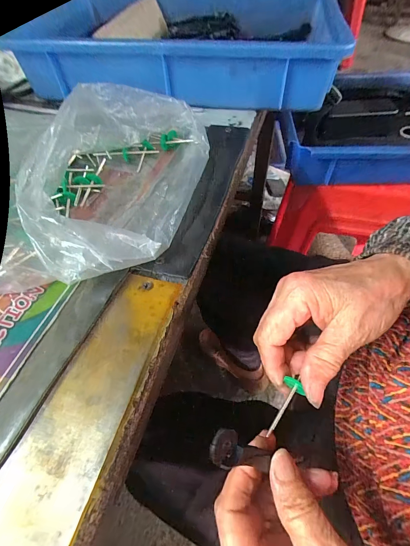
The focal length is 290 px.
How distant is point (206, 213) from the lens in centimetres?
26.4

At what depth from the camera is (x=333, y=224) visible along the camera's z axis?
0.56m

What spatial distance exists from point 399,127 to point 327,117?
157 mm

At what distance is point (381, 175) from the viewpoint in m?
0.47

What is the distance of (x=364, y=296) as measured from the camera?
7.31 inches

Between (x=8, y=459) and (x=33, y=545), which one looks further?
(x=8, y=459)

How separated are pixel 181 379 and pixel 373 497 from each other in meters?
0.61

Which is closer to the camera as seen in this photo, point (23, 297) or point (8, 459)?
point (8, 459)

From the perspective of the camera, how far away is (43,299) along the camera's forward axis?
0.22 metres

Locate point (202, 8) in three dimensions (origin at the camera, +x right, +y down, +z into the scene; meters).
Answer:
(-0.007, -0.658, 0.721)

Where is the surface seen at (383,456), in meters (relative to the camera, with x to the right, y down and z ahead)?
(0.130, 0.135, 0.212)

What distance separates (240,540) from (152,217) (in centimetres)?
21.6

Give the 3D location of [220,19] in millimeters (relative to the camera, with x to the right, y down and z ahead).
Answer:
(29, -481, 551)

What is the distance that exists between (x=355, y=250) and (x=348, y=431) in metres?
0.87

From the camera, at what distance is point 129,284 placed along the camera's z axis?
0.23m

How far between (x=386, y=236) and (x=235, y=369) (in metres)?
0.58

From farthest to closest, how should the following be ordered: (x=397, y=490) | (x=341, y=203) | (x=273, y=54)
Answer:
(x=341, y=203) > (x=273, y=54) > (x=397, y=490)

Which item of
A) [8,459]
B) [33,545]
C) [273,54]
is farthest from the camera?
[273,54]

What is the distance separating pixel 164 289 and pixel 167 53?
32.1 centimetres

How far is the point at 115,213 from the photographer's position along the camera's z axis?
0.28 m

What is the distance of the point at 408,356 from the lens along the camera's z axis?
22.3cm

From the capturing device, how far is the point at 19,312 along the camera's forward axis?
216 mm

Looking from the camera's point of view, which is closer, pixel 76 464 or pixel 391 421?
pixel 76 464
